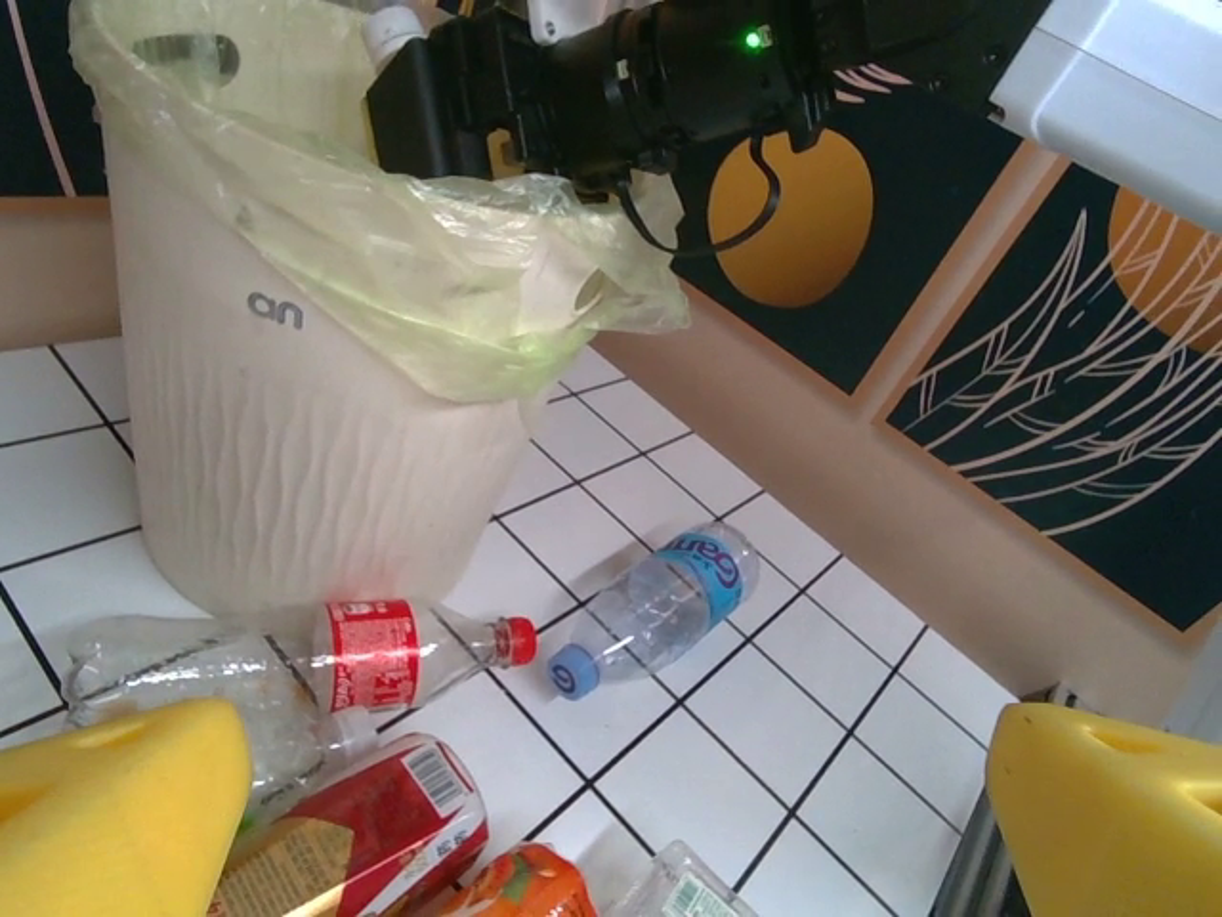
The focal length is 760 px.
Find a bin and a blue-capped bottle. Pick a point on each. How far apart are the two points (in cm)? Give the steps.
Bin: pixel (350, 335), depth ≈ 31.2 cm
Blue-capped bottle: pixel (655, 612), depth ≈ 49.9 cm
Difference in the image plane ≈ 20.5 cm
Depth difference = 49.9 - 31.2 = 18.7 cm
Straight-line distance = √(difference in the image plane² + depth difference²) = √(20.5² + 18.7²) = 27.7 cm
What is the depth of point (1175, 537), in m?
0.630
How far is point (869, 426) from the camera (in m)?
0.766
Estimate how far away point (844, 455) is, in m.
0.789
